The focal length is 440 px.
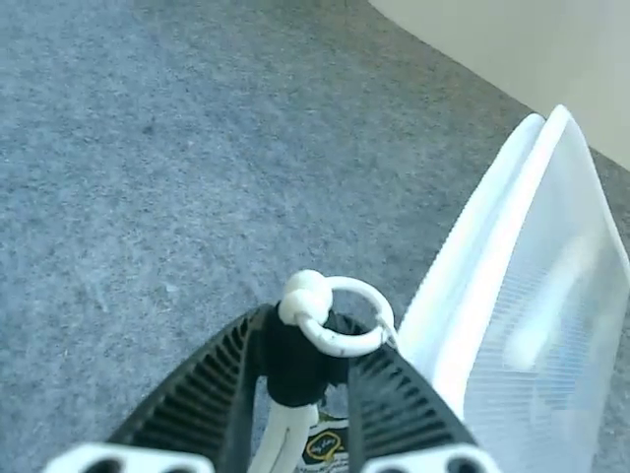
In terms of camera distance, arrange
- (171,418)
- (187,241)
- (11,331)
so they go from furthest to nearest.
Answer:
(187,241) > (11,331) > (171,418)

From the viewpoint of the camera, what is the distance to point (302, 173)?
31.3 cm

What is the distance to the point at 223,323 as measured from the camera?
218 mm

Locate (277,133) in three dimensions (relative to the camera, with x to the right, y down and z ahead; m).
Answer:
(-0.039, -0.080, 0.342)

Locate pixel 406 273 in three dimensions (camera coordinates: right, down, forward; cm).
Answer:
(4.7, 2.2, 26.3)

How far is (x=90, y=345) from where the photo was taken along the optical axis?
0.201 meters

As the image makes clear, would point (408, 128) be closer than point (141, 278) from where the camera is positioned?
No

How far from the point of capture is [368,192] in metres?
0.313

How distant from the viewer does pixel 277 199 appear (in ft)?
0.944

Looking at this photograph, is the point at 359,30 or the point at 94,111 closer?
the point at 94,111

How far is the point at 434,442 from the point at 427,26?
523mm

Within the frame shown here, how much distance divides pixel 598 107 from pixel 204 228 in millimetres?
358

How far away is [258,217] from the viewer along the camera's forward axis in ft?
0.893

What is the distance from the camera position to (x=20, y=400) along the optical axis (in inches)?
7.09

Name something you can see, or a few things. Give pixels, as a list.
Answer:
- pouch (536,286)

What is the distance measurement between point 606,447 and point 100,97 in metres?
0.384

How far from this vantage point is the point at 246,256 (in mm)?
249

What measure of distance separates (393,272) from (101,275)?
0.157m
